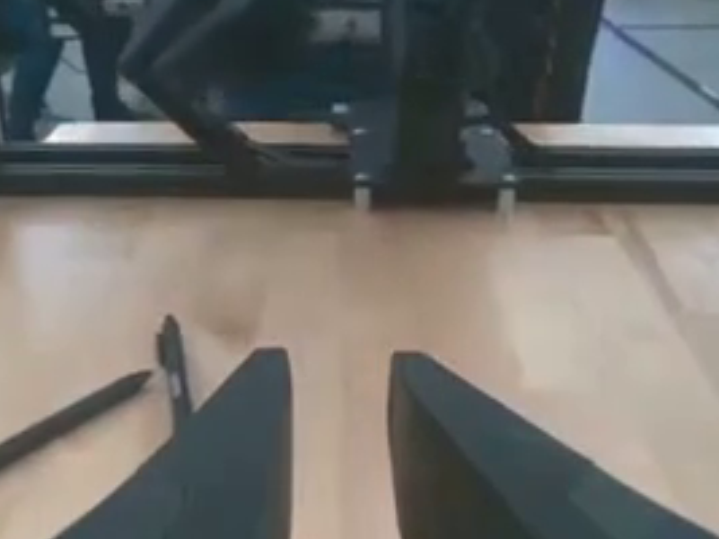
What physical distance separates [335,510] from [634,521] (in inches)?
12.58

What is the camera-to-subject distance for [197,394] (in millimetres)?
446

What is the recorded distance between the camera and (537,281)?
0.570 m

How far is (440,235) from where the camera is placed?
0.631 meters

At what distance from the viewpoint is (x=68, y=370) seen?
18.19 inches

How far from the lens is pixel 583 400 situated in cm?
45.5

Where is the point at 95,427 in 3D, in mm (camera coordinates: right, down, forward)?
(-129, 77, 417)

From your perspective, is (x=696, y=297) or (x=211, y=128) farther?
(x=211, y=128)

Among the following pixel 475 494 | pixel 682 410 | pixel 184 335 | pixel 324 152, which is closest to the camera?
pixel 475 494

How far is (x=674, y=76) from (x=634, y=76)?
168mm

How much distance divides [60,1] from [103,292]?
0.740ft

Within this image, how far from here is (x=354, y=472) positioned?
1.304ft

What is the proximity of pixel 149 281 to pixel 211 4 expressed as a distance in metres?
0.202

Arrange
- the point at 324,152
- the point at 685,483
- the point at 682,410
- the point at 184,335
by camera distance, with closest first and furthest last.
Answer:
the point at 685,483, the point at 682,410, the point at 184,335, the point at 324,152

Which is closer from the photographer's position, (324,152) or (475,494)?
(475,494)

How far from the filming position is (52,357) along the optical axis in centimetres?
47.2

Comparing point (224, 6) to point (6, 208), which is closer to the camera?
point (224, 6)

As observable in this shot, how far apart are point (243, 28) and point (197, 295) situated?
7.50 inches

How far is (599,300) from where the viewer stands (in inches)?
21.64

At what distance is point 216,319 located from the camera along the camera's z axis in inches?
20.28

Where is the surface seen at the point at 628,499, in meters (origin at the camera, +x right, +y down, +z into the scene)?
(0.021, 0.018, 0.072)

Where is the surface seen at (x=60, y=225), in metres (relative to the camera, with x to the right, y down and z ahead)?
(-0.223, -0.033, 0.632)

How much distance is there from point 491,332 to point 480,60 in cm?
22.5
